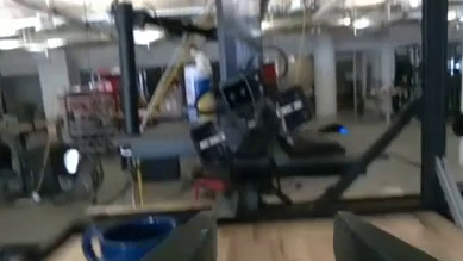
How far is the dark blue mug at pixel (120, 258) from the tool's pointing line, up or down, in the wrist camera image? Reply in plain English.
Should be 8.2 in down.
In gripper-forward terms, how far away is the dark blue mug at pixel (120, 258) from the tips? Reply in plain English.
11.5 in in the pointing direction.
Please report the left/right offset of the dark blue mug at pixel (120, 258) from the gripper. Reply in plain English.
Something like 6.0 in left.
